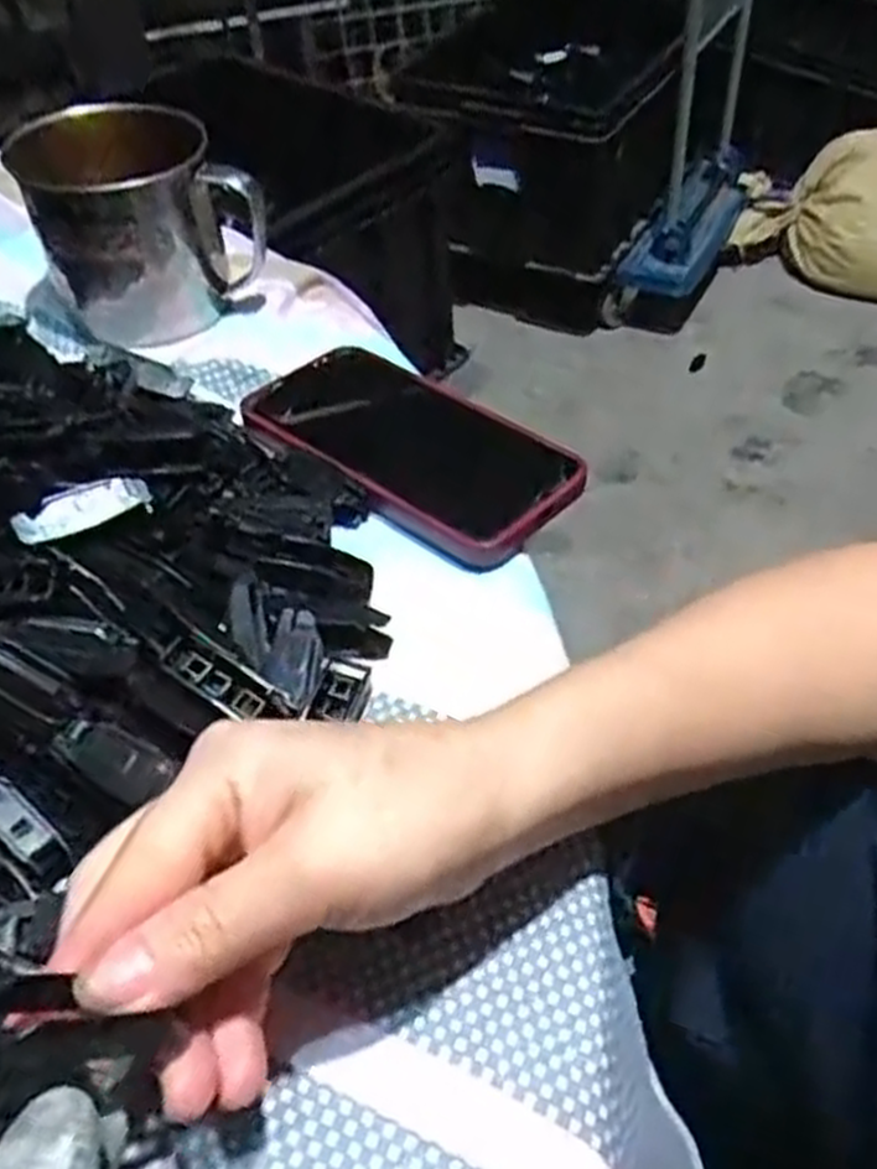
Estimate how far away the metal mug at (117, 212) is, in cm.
50.7
